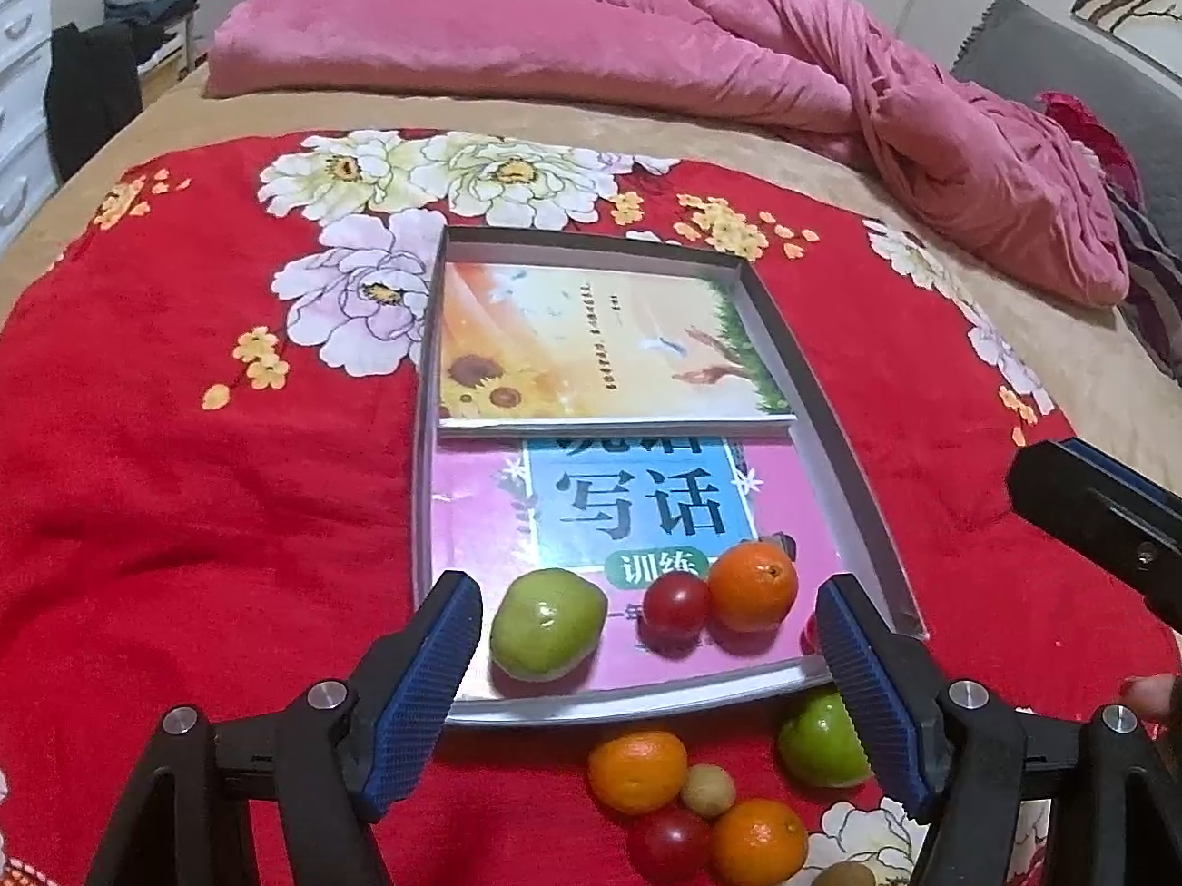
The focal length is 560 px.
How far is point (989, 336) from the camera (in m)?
0.490
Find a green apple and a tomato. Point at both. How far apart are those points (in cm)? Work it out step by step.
Green apple: pixel (546, 625), depth ≈ 19.1 cm
Tomato: pixel (677, 600), depth ≈ 22.8 cm
Offset across the image ≈ 4.8 cm
Depth offset = 22.8 − 19.1 = 3.7 cm
Total distance = √(offset across the image² + depth offset²) = √(4.8² + 3.7²) = 6.1 cm
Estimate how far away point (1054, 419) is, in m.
0.438
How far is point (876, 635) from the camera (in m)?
0.092
